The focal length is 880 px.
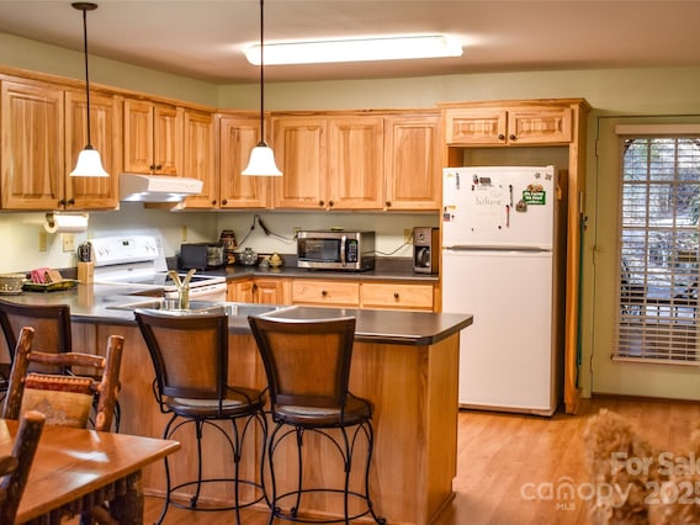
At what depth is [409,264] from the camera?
6.60 metres

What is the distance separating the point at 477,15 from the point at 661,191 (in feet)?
7.72

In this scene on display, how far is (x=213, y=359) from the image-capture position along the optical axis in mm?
3485

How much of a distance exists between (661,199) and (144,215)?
3607mm

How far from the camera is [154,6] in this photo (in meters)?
4.27

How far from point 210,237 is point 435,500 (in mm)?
3816

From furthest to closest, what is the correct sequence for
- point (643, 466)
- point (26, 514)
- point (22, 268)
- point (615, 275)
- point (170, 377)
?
point (615, 275), point (22, 268), point (170, 377), point (26, 514), point (643, 466)

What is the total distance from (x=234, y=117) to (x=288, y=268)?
4.11 ft

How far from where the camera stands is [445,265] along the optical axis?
584 cm

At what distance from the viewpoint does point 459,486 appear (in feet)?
14.1

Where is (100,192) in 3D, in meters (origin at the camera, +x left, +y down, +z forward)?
(1.49, -0.42, 5.25)

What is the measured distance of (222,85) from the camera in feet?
22.8

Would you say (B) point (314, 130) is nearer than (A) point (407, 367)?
No

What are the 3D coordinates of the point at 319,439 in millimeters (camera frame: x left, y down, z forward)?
(131, 765, 3818)

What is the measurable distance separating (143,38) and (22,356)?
2754 mm

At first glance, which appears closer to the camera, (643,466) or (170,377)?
(643,466)

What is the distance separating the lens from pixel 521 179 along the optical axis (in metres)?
5.64

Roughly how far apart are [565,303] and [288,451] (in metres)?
2.92

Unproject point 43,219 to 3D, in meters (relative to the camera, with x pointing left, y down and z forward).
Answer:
(1.83, -0.25, 5.27)

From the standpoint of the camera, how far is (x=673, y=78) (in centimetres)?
600

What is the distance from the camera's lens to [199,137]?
6.21 meters

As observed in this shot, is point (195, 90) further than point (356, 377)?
Yes

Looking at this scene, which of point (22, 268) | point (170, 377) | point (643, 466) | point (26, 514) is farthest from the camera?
point (22, 268)
